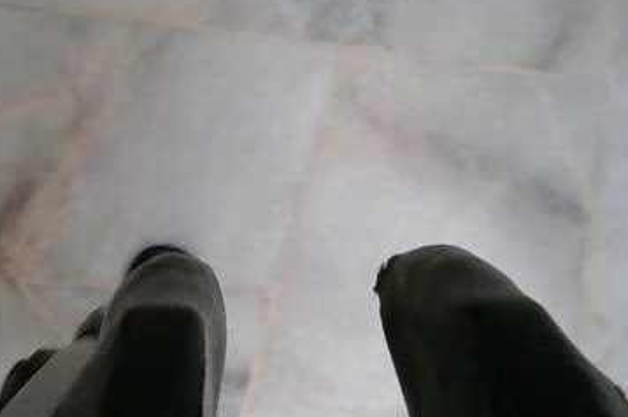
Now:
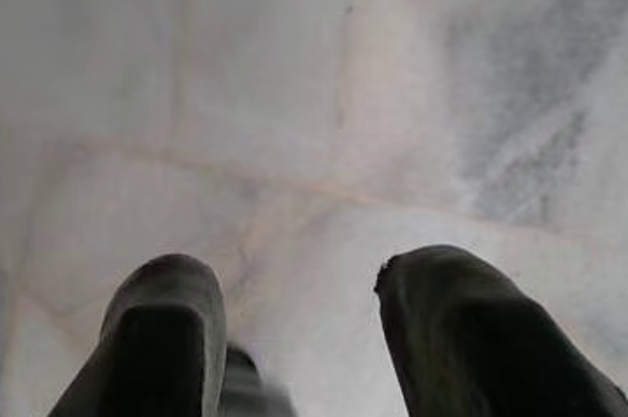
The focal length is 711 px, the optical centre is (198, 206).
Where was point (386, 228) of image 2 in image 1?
[220, 55]
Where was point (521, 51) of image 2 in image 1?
out of view
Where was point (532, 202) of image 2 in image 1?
[364, 20]
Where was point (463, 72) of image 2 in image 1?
out of view
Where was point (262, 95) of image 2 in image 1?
out of view
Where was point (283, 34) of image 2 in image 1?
out of view
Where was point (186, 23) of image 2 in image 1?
out of view
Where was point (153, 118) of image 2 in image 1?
out of view
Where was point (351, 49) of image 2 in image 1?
out of view
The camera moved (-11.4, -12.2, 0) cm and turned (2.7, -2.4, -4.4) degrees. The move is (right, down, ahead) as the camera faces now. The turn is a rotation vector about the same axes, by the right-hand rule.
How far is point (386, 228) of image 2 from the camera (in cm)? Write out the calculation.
Same point in image 1: (220, 55)
Lens distortion: small
Corrected for the turn = (220, 55) rotated by (-2.7, 2.4, 4.4) degrees = (260, 93)
Shift in y = 93 - 228 = -135 px
Pixels from centre = 93 - 206 = -113 px
Depth = (focal length * move down - pixels from centre * move ahead) / shift = (711 * (-12.2) - (-113) * 0) / (-135) = (-8674.2 - 0) / (-135) = -8674.2 / (-135) = 64.3 cm
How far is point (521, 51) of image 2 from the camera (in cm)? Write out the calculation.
Same point in image 1: out of view, so can't triangulate
Depth: about 64.6 cm
